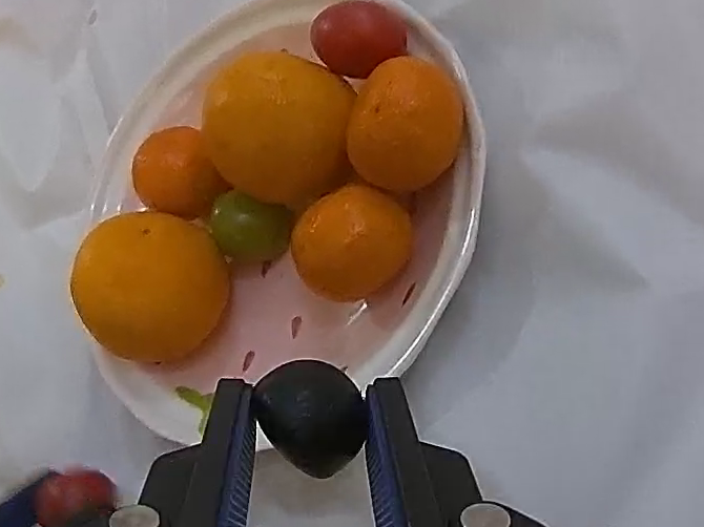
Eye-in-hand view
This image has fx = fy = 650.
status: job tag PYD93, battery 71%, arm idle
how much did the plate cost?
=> Can't tell the plate's price from a photo.
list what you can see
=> plate, orange fruits, green fruit, red fruit, dark rounded object, gripper jaws, white covering
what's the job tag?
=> PYD93
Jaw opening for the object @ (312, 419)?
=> roughly 23 mm
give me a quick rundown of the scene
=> A pale plate with a pink centre holds several orange fruits plus a small green one and a red one, on a crinkled white covering. Gripper jaws at the bottom are holding a dark, rounded object with a pointed end. There's also a blurry red item in the bottom-left corner.
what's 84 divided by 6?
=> 14
